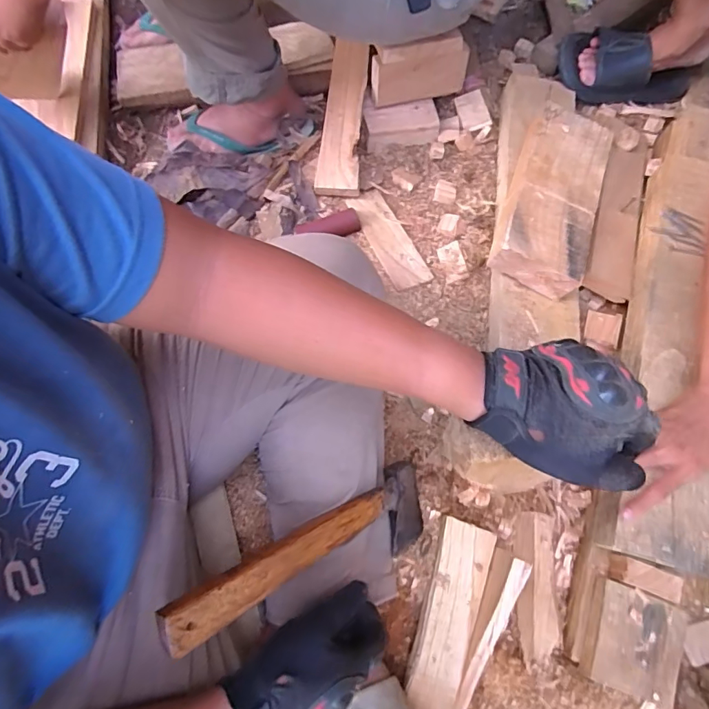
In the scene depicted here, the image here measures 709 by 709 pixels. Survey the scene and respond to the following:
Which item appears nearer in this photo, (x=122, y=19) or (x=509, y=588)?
(x=509, y=588)

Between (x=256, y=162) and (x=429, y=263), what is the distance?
355mm

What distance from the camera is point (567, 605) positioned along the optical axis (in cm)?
56.6

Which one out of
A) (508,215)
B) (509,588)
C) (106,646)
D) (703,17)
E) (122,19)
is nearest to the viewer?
(106,646)

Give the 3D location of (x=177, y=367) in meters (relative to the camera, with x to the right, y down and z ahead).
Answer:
(-0.192, 0.015, 0.493)

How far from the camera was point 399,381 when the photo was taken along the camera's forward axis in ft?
1.12

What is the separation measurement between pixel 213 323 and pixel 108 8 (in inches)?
36.62

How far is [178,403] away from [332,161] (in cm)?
47.8

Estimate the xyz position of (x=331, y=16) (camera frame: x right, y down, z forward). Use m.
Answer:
(-0.031, -0.453, 0.610)

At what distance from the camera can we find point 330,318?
34.2cm

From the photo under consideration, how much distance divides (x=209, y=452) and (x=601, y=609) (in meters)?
0.49

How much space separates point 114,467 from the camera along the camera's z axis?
354 mm

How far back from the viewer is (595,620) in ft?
1.78

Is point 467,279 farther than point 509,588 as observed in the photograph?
Yes

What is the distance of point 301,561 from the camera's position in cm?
46.4

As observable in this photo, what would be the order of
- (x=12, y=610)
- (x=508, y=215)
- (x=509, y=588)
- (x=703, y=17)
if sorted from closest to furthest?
(x=12, y=610) < (x=509, y=588) < (x=508, y=215) < (x=703, y=17)

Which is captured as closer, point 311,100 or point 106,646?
point 106,646

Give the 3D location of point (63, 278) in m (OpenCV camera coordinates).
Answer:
(-0.183, -0.048, 0.286)

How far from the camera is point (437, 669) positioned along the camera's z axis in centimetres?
52.6

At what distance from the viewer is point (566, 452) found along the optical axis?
1.048 ft

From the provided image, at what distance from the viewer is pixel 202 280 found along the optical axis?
0.33m

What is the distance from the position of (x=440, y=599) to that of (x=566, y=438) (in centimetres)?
33.2

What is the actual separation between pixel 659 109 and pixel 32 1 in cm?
96.0
